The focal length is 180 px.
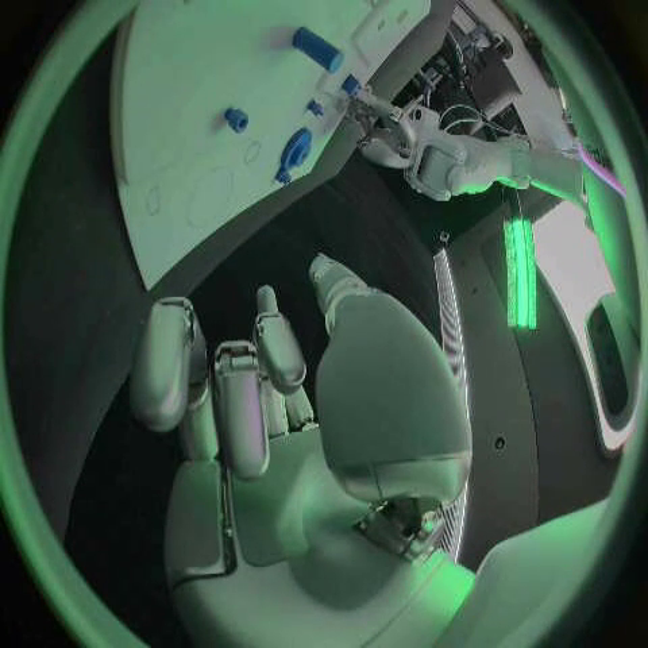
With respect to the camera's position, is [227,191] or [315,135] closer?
[227,191]

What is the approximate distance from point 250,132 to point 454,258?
3208 millimetres

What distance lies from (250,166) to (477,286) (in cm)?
278.3

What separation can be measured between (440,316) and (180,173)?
2799mm

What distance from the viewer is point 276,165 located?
0.750 feet

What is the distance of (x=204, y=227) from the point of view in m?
0.18

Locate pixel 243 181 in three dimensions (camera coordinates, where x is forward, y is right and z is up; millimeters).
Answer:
(191, -96, 142)

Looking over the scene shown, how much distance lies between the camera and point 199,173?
0.387 ft

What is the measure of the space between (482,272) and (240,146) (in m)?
2.91

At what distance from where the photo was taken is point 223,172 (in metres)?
0.15

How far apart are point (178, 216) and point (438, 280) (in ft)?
10.30

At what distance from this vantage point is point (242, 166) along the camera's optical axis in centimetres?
16.7

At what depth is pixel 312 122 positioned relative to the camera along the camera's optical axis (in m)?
0.21

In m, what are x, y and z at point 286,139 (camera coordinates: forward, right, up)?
(0.199, -0.046, 0.201)

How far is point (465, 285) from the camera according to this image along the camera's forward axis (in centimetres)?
205.9

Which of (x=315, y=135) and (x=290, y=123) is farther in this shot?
(x=315, y=135)

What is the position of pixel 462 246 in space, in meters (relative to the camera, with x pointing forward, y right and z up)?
(2.292, 2.266, 0.979)

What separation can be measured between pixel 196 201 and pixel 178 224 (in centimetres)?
2.5

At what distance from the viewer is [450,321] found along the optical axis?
81.98 inches

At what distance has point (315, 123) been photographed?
0.22 m
